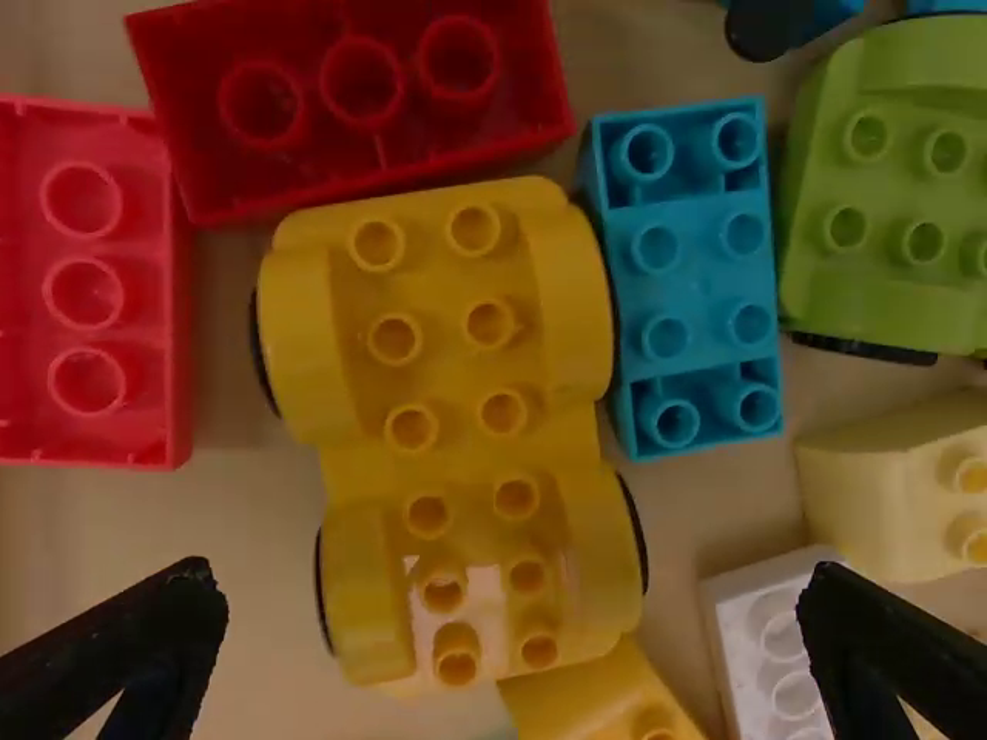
Q1. In the picture, is moving to the green block located at <882, 215> from the centre a move away from or towards the left edge? Format: JSON
A1. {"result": "away from"}

Q2. Would pushing the green block located at <882, 215> toward the gripper mean moving it leftward in the camera's view? Format: JSON
A2. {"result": "yes"}

